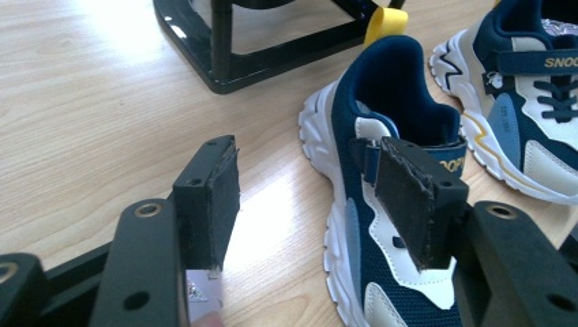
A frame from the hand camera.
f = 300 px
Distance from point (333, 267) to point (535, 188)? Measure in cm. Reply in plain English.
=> Point (333, 267) lies at a distance from point (535, 188) of about 20.4 cm.
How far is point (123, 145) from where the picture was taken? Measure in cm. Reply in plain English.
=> Measured from the camera, point (123, 145) is 22.6 cm away.
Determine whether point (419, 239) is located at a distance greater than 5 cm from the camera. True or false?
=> true
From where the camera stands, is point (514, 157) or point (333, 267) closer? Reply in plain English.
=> Of point (514, 157) and point (333, 267), the lower depth value goes to point (333, 267).
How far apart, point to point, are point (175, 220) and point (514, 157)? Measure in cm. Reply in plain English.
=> The 3D distance between point (175, 220) and point (514, 157) comes to 30.3 cm.
